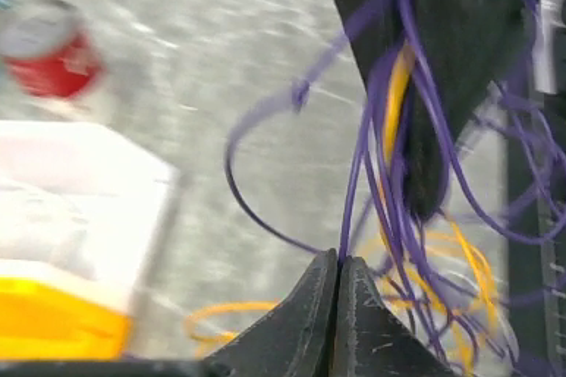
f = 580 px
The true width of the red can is 2.4 inches.
